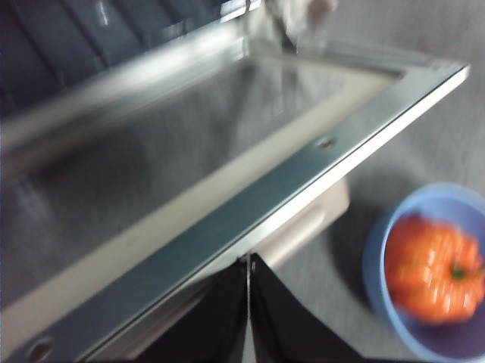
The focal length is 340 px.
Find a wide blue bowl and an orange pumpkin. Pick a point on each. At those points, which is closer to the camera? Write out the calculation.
Wide blue bowl: pixel (452, 203), depth ≈ 29.2 cm
Orange pumpkin: pixel (435, 272), depth ≈ 26.4 cm
Compare the depths: 26.4 < 29.2
Closer: orange pumpkin
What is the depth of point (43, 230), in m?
0.234
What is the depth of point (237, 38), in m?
0.298
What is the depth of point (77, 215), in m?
0.241
